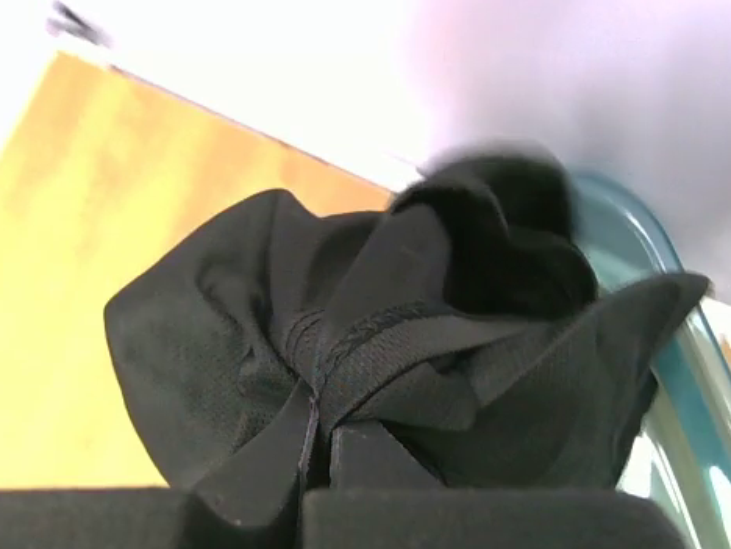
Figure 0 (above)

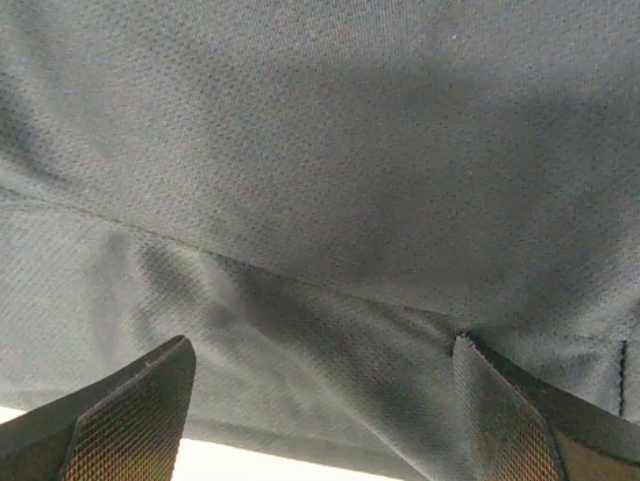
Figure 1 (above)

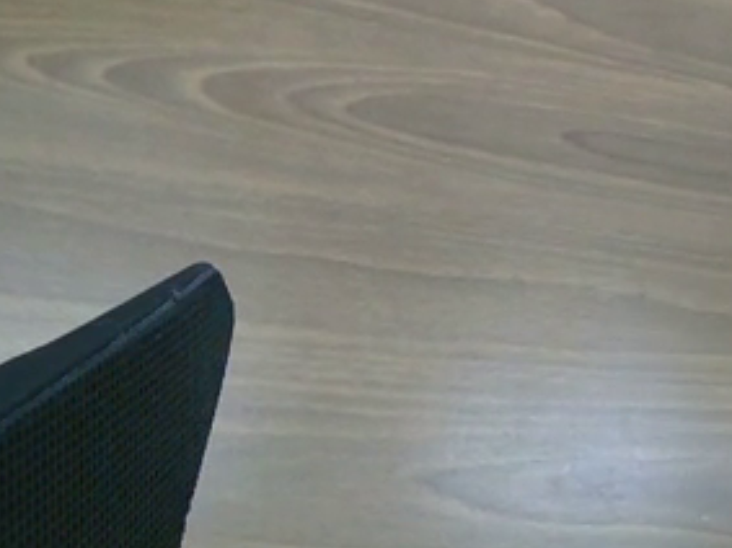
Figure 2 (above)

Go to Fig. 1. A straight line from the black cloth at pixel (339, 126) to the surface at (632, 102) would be 0.06m long.
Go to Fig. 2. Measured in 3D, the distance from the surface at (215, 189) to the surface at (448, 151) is 0.10m.
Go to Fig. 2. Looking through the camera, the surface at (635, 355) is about 0.41m away.
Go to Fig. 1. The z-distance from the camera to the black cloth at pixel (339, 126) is 0.12m.
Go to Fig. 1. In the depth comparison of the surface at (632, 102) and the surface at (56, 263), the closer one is the surface at (632, 102).
